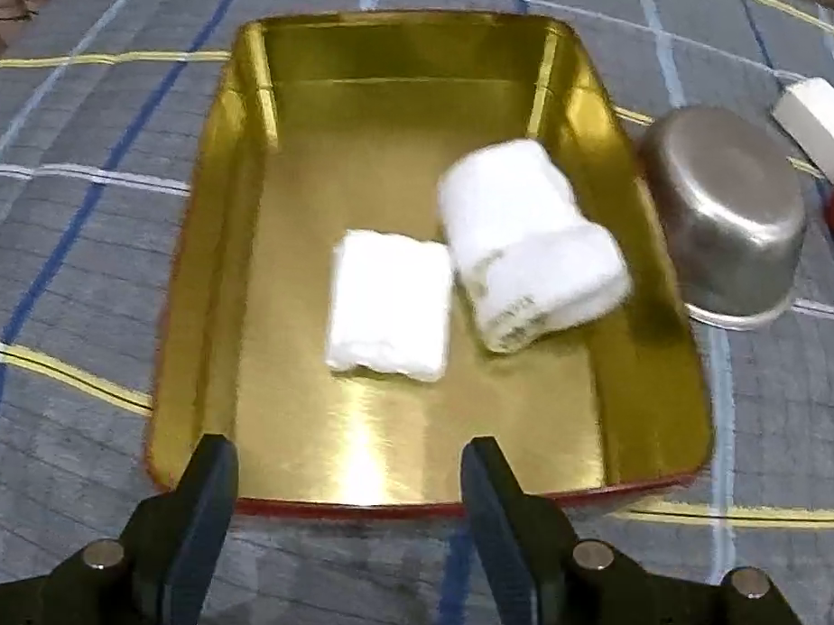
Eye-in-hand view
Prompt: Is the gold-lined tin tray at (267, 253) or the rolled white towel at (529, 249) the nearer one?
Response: rolled white towel

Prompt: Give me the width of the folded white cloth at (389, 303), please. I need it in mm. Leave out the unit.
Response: 46

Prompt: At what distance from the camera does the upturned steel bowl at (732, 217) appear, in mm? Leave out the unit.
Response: 195

